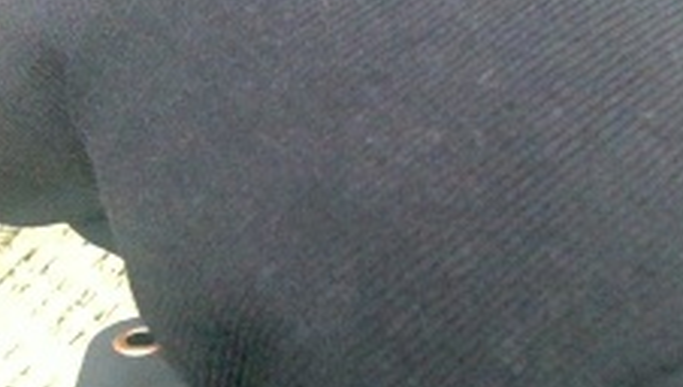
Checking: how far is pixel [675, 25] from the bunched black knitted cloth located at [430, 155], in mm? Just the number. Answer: 27
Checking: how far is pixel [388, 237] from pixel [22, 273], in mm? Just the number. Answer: 204
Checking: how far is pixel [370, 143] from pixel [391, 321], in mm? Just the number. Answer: 17
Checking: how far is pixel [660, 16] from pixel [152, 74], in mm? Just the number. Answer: 52
